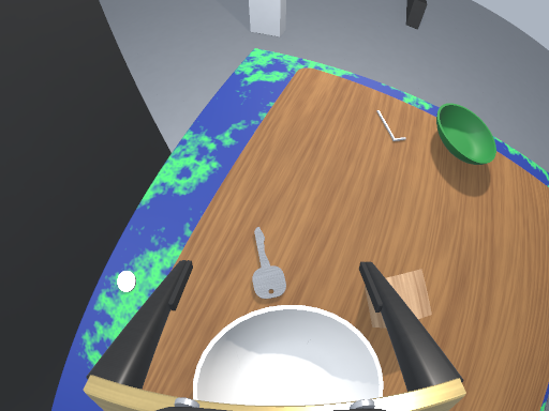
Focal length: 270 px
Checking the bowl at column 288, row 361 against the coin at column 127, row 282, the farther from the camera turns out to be the coin.
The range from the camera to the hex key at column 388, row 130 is 260 millimetres.
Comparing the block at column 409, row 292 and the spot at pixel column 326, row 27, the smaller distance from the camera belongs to the block at column 409, row 292.
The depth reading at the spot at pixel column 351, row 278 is 200 millimetres.
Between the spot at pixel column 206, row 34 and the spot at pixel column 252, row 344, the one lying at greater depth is the spot at pixel column 206, row 34.
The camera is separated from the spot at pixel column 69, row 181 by 436 millimetres.
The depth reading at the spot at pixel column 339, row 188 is 233 millimetres.
